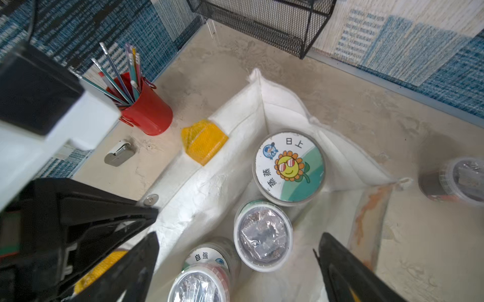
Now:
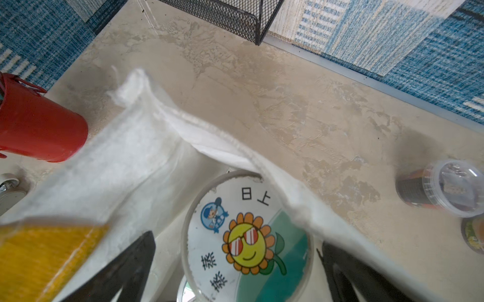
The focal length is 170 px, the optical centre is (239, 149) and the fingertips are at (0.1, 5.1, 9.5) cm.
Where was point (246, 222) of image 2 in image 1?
[288, 155]
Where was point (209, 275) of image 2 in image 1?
[267, 179]
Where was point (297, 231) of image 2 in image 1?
[318, 162]
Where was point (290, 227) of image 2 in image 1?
[313, 159]
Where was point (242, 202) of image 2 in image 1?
[286, 145]
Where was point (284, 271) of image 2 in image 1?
[309, 181]
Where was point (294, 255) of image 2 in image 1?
[315, 174]
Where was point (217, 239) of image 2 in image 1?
[272, 162]
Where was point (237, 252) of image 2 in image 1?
[282, 169]
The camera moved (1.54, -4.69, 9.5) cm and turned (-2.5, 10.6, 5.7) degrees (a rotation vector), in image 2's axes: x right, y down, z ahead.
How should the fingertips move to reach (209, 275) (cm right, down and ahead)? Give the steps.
Same point in image 1: (267, 179)
Lens distortion: small
Corrected for the turn = (267, 179) rotated by (2.5, -10.6, -5.7) degrees = (238, 170)
Disparity in y = 170 - 275 = -105 px
Pixels from centre = 170 - 149 = 21 px
Depth = (focal length * move down - pixels from centre * move ahead) / disparity = (170 * (-4.69) - 21 * 9.5) / (-105) = (-797.3 - 199.5) / (-105) = -996.8 / (-105) = 9.5 cm
Right of the camera: about -1.6 cm
Down from the camera: about 6.6 cm
Offset = (right, down, depth) - fingertips = (-1.6, 6.6, 9.5) - (0.1, 5.1, 9.5) = (-1.7, 1.5, 0.0) cm
Would the fingertips close on that exact spot? maybe
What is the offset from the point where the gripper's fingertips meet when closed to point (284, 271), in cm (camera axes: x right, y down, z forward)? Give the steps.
Same point in image 1: (309, 181)
Lens distortion: small
Corrected for the turn = (309, 181) rotated by (2.5, -10.6, -5.7) degrees = (276, 167)
Disparity in y = 167 - 271 = -104 px
Pixels from centre = 167 - 149 = 18 px
Depth = (focal length * move down - pixels from centre * move ahead) / disparity = (170 * (-4.69) - 18 * 9.5) / (-104) = (-797.3 - 171) / (-104) = -968.3 / (-104) = 9.3 cm
Right of the camera: about 2.5 cm
Down from the camera: about 6.2 cm
Offset = (right, down, depth) - fingertips = (2.5, 6.2, 9.3) - (0.1, 5.1, 9.5) = (2.4, 1.1, -0.2) cm
Would the fingertips close on that exact spot? maybe
